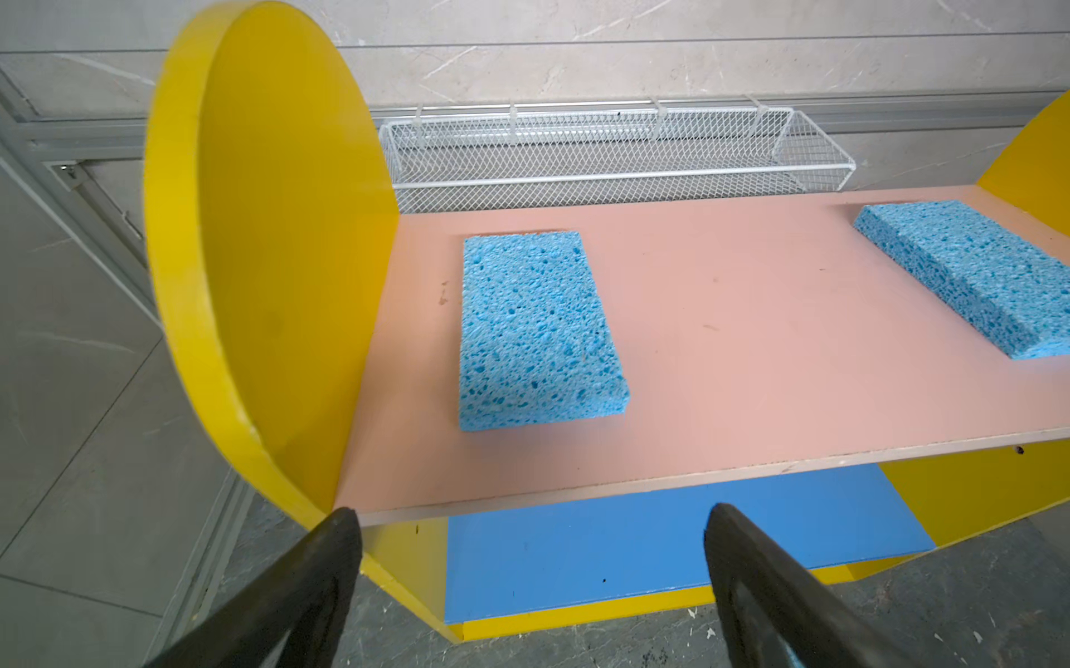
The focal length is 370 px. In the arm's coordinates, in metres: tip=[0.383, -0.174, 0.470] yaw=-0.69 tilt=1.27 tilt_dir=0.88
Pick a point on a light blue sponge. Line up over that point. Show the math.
Light blue sponge: pixel (540, 363)
Where the gripper would land: (531, 588)
Gap right in the image ≈ 0.005 m
Gap up in the image ≈ 0.081 m
Image right, in the arm's axes = (cos(yaw), sin(yaw)) = (cos(-0.69), sin(-0.69)) = (0.771, -0.637)
Image up, in the arm's axes = (-sin(yaw), cos(yaw)) = (0.637, 0.771)
Move = gap right × image right + gap up × image up = 0.005 × (0.771, -0.637) + 0.081 × (0.637, 0.771) = (0.055, 0.059) m
Target = tip + move = (0.383, -0.174) + (0.055, 0.059) = (0.438, -0.115) m
Length of the move = √(0.055² + 0.059²) = 0.081 m
Already lined up (within 0.02 m)? 0.081 ≥ 0.02, so no
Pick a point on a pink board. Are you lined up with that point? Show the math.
Pink board: pixel (797, 360)
Where the gripper would land: (531, 588)
Gap right in the image ≈ 0.139 m
Gap up in the image ≈ 0.091 m
Image right, in the arm's axes = (cos(yaw), sin(yaw)) = (cos(-0.69), sin(-0.69)) = (0.771, -0.637)
Image up, in the arm's axes = (-sin(yaw), cos(yaw)) = (0.637, 0.771)
Move = gap right × image right + gap up × image up = 0.139 × (0.771, -0.637) + 0.091 × (0.637, 0.771) = (0.165, -0.018) m
Target = tip + move = (0.383, -0.174) + (0.165, -0.018) = (0.548, -0.192) m
Length of the move = √(0.165² + (-0.018)²) = 0.166 m
Lined up (within 0.02 m)? 0.166 ≥ 0.02, so no
